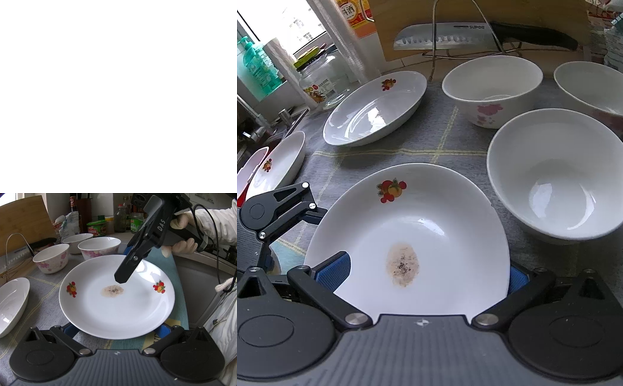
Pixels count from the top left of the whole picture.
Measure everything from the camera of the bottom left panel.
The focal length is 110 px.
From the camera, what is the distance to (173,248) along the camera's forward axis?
0.571ft

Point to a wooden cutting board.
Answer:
[25,221]

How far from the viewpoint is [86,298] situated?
0.174 m

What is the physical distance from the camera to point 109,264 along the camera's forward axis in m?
0.215

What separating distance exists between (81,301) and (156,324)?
11.4 centimetres

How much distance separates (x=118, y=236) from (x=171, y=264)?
1.070 feet

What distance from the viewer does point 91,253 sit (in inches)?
9.08

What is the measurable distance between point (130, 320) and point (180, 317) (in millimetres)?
87

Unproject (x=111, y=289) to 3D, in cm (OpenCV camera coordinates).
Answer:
(-1.1, -0.5, 18.9)

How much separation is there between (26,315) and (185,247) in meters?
0.331

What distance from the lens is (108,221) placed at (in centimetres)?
50.9

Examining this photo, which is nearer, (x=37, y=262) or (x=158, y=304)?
(x=158, y=304)

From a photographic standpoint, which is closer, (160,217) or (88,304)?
(160,217)

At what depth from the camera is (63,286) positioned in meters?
0.155

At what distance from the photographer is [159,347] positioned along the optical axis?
63 millimetres

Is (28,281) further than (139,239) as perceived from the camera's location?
Yes

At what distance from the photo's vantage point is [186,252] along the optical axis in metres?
0.174

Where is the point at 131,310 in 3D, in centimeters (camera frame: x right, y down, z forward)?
(1.9, 2.5, 15.8)
